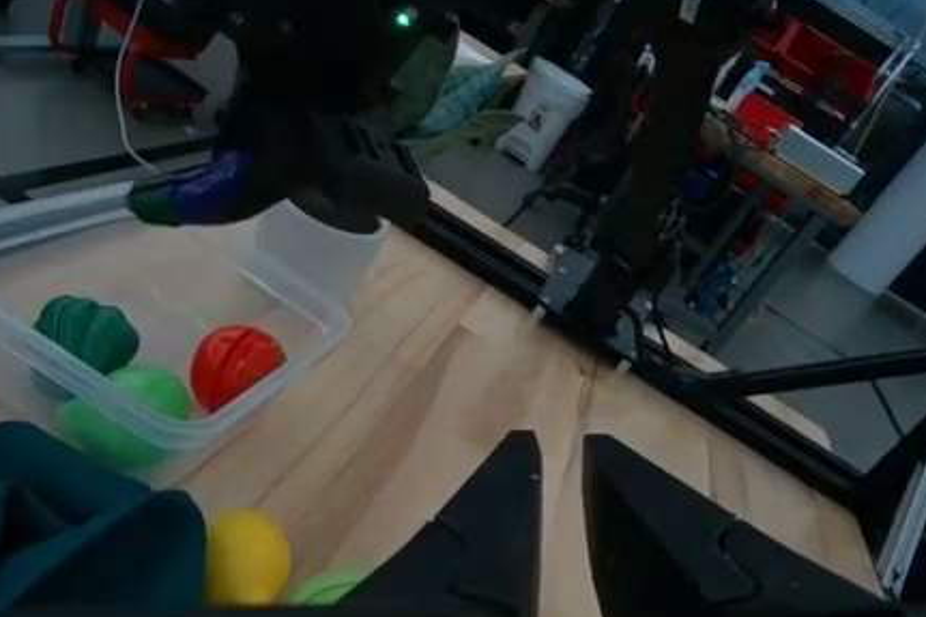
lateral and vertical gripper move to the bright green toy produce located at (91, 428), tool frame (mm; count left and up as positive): (206, -93)
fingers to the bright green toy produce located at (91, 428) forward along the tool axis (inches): 8
